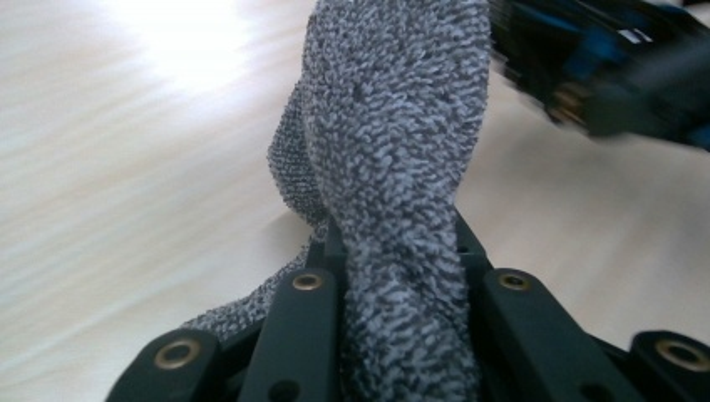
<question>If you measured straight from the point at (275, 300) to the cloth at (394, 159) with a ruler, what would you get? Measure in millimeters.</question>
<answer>36 millimeters</answer>
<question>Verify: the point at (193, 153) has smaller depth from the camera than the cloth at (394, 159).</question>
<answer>no</answer>
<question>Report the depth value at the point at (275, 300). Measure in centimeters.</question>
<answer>6.7 centimeters</answer>
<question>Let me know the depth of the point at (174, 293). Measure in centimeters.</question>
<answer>14.9 centimeters</answer>
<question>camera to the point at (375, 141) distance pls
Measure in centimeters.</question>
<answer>7.7 centimeters</answer>
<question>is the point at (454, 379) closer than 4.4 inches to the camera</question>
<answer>yes</answer>
